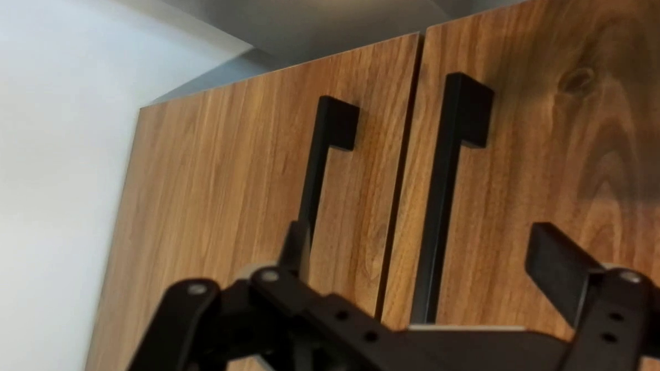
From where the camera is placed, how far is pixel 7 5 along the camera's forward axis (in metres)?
0.61

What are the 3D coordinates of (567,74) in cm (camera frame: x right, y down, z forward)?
(11.8, -5.5, 20.0)

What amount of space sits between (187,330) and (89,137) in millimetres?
702

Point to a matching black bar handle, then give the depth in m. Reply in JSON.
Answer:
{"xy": [442, 210], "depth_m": 0.202}

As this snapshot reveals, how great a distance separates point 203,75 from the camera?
798 millimetres

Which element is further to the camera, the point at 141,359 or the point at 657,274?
the point at 657,274

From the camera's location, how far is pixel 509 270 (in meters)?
0.20

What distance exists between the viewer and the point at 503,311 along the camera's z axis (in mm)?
201

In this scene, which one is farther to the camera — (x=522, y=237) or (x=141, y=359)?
(x=522, y=237)

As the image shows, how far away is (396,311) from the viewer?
0.25 metres

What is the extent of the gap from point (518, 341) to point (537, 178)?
13.2cm

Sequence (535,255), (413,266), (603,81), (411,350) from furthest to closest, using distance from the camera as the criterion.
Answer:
1. (413,266)
2. (603,81)
3. (535,255)
4. (411,350)

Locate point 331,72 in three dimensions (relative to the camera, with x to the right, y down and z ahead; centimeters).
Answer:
(0.1, -9.4, 34.1)

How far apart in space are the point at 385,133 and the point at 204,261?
268 millimetres

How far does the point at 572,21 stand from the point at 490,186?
9.2 cm

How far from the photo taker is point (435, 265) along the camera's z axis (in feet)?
0.66

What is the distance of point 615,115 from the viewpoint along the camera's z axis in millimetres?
181

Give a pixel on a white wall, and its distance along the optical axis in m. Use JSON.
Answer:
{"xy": [43, 153], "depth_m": 0.645}

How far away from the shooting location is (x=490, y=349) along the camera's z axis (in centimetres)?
8.8
